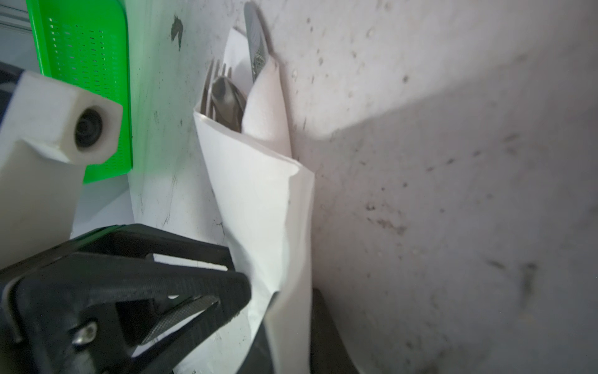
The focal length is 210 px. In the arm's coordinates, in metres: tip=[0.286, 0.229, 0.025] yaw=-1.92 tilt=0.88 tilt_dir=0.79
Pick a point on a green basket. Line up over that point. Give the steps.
Green basket: pixel (79, 29)
Where the gripper would land: (307, 291)
Offset right in the picture ≈ -0.372 m
Offset up in the picture ≈ 0.219 m
Picture right, in the arm's axes = (cos(yaw), sin(yaw)) = (cos(-1.92), sin(-1.92)) = (-0.342, -0.940)
Picture up, in the arm's axes = (-sin(yaw), cos(yaw)) = (0.940, -0.342)
Move = offset right · picture right + offset up · picture up = -0.372 · (-0.342, -0.940) + 0.219 · (0.940, -0.342) = (0.333, 0.275) m
New position = tip + move = (0.286, 0.229) + (0.333, 0.275) = (0.619, 0.504) m
Distance to move = √(0.333² + 0.275²) = 0.432 m
Lined up already (within 0.02 m)? 0.432 ≥ 0.02, so no
